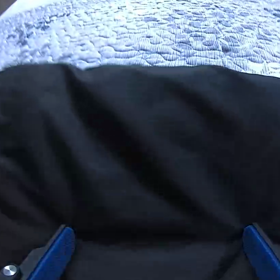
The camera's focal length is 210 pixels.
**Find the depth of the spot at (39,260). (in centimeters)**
7.3

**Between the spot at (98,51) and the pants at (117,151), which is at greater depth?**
spot at (98,51)

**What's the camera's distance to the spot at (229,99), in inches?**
4.4

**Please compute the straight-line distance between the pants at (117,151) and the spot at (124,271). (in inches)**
2.6

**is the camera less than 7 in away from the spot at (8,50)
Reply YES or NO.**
NO.

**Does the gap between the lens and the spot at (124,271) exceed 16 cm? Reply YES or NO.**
NO.

